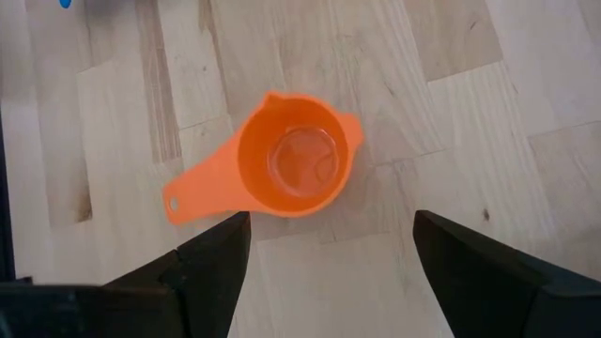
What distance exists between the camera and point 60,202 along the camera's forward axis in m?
0.27

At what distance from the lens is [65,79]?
0.27 metres

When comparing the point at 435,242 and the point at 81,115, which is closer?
the point at 435,242

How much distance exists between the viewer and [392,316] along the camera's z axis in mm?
194

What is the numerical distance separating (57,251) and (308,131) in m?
0.24

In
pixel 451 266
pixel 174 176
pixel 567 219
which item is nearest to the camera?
pixel 451 266

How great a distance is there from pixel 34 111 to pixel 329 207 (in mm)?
290

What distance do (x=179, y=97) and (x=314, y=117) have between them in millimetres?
119

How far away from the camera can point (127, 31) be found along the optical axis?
26.1cm

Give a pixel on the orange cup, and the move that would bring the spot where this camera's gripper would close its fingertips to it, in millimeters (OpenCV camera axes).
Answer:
(292, 169), offset (-18, -19, 105)

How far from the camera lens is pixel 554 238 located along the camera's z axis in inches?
6.94

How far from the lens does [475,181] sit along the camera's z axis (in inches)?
7.42

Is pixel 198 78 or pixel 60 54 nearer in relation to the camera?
pixel 198 78

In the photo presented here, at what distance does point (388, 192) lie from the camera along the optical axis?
0.20m

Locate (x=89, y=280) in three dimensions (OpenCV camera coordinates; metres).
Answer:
(-0.178, 0.092, 0.252)

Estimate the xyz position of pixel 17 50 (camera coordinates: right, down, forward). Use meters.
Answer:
(-0.276, -0.117, 0.291)

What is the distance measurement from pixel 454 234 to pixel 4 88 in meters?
0.40

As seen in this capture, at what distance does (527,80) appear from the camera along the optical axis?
0.609ft
